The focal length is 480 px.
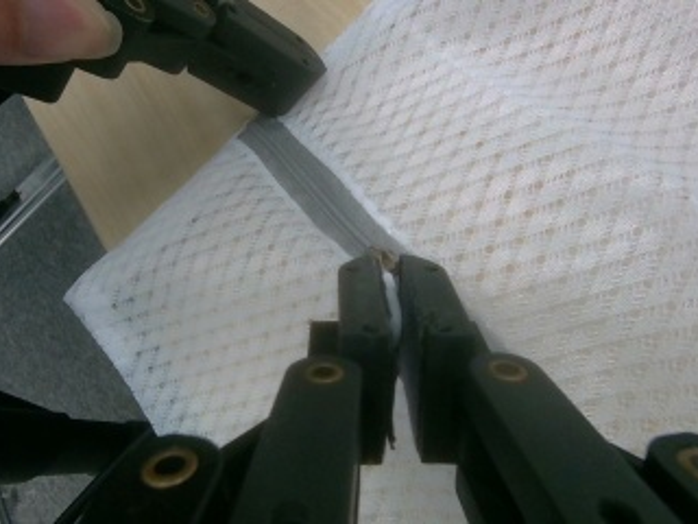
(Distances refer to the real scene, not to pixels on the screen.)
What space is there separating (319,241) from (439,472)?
0.075 metres

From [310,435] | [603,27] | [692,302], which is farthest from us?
[603,27]

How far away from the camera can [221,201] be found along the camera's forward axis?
161mm

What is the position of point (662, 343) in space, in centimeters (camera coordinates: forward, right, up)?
(11.8, 7.8, -2.0)

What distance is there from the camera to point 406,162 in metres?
0.151

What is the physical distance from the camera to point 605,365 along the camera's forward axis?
0.395ft

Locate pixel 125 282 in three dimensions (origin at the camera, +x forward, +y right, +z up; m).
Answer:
(0.159, -0.076, -0.007)

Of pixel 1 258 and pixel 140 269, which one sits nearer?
pixel 140 269

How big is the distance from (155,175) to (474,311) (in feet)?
0.429

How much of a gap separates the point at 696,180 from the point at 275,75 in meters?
0.123

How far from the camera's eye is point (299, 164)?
0.526 feet

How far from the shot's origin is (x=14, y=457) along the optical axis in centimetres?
29.7

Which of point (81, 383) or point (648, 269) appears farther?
point (81, 383)

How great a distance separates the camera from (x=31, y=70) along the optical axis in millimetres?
118

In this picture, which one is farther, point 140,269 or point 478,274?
point 140,269

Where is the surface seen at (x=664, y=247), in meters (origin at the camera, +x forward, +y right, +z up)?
(0.122, 0.081, 0.004)

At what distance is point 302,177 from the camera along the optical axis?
0.159 meters

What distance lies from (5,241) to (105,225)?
3.774 feet

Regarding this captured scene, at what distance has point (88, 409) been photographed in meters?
0.908

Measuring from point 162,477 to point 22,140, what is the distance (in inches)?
55.05

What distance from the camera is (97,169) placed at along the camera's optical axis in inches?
7.71

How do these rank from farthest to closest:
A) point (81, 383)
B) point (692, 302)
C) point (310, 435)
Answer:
point (81, 383), point (692, 302), point (310, 435)

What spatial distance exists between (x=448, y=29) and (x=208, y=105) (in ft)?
0.305
